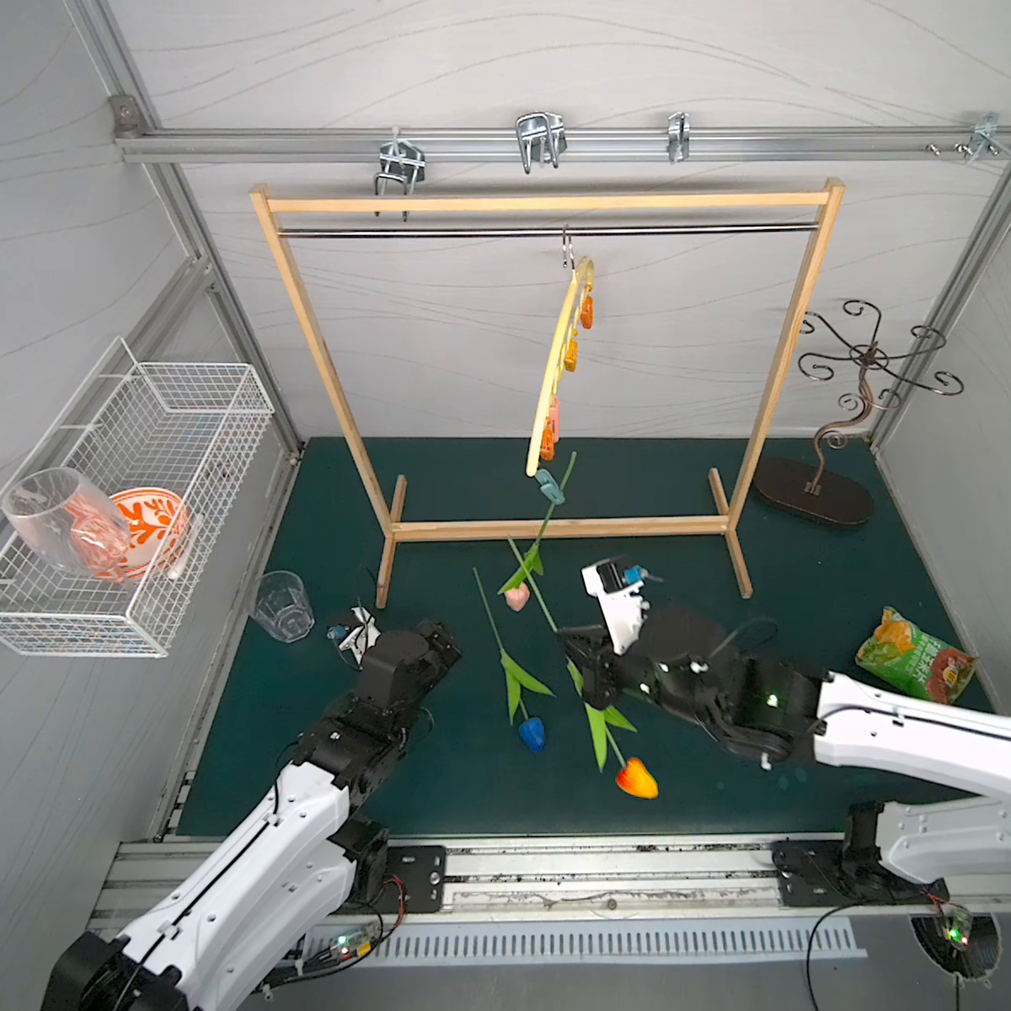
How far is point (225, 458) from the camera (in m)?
0.713
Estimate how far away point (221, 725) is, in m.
0.879
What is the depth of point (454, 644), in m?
0.774
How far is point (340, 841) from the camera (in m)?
0.644
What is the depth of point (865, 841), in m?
0.658
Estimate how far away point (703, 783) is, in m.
0.821
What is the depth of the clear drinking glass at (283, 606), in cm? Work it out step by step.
Physical size ≈ 11.2 cm
Opposite edges: (283, 569), (283, 642)
Size in pixels = 642 − 569 = 73 px
Focal length ≈ 620 px
Depth = focal length × physical size ÷ size in pixels = 620 × 11.2 ÷ 73 = 95.1 cm
